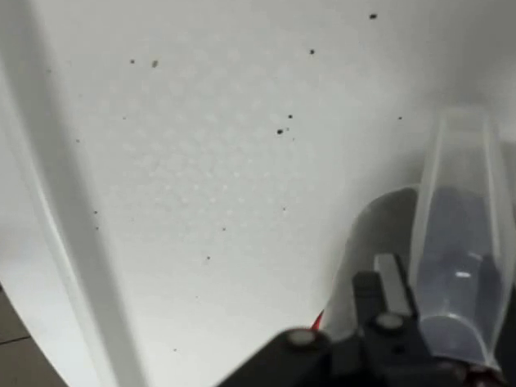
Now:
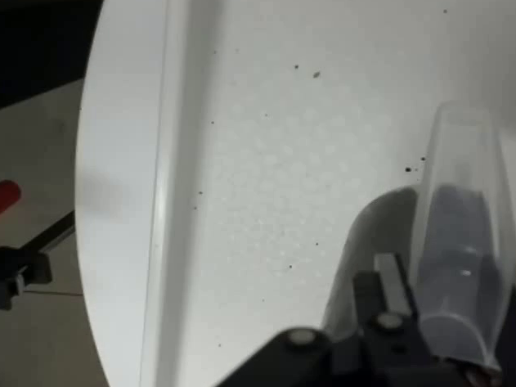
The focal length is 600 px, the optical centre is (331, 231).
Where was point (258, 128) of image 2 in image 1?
[122, 133]
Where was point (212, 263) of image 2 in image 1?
[135, 276]
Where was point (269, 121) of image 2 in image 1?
[130, 123]
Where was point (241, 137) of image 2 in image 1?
[111, 147]
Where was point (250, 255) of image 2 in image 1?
[167, 258]
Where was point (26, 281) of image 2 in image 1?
out of view
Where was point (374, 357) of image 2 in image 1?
on the gripper
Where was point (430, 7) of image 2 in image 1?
out of view
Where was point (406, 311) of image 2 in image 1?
on the gripper
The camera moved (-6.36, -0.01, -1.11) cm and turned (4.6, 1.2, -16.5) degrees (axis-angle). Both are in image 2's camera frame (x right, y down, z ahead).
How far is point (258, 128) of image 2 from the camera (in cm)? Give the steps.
In image 1: (122, 133)
Lens distortion: small
With the camera's turn undone = (122, 133) rotated by (-4.6, -1.2, 16.5) degrees = (140, 124)
Shift in x = 140 − 258 = -118 px
Pixels from centre = 140 − 331 = -191 px
Depth = (focal length × move right − pixels from centre × move ahead) / shift = (600 × (-6.36) − (-191) × (-1.11)) / (-118) = (-3816 − 212.01) / (-118) = -4028.01 / (-118) = 34.1 cm
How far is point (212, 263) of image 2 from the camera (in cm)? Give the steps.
In image 1: (135, 276)
Lens distortion: small
With the camera's turn undone = (135, 276) rotated by (-4.6, -1.2, 16.5) degrees = (108, 264)
Shift in x = 108 − 212 = -104 px
Pixels from centre = 108 − 331 = -223 px
Depth = (focal length × move right − pixels from centre × move ahead) / shift = (600 × (-6.36) − (-223) × (-1.11)) / (-104) = (-3816 − 247.53) / (-104) = -4063.53 / (-104) = 39.1 cm
